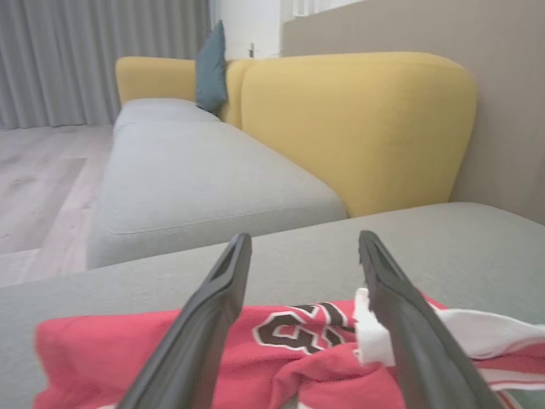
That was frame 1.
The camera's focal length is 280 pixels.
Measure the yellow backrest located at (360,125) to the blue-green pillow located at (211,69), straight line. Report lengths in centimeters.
133.8
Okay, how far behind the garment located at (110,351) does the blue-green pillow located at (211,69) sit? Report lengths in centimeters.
153.1
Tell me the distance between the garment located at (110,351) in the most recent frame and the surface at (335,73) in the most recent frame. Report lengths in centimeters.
79.8
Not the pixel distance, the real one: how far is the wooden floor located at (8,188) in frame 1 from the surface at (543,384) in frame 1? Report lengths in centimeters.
210.7
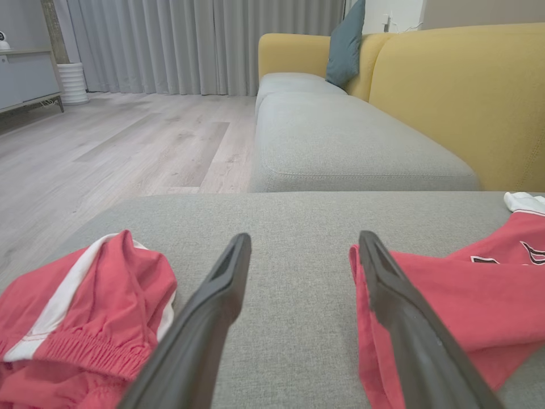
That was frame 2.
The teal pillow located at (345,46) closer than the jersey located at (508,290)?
no
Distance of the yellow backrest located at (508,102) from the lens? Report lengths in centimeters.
59.7
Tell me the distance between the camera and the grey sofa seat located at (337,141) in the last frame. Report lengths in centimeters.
70.8
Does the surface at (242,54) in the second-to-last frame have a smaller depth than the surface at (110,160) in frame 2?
no
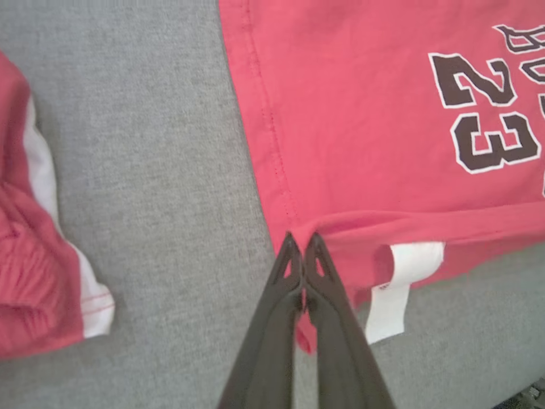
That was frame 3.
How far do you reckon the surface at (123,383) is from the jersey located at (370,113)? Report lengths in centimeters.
19.4
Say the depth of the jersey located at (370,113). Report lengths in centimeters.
16.9
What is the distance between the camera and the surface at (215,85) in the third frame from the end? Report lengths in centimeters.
171.8
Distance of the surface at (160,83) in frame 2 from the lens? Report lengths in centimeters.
355.3
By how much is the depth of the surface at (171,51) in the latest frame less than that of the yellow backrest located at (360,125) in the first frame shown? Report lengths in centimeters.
51.3
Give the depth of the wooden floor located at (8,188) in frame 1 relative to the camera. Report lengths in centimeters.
155.5
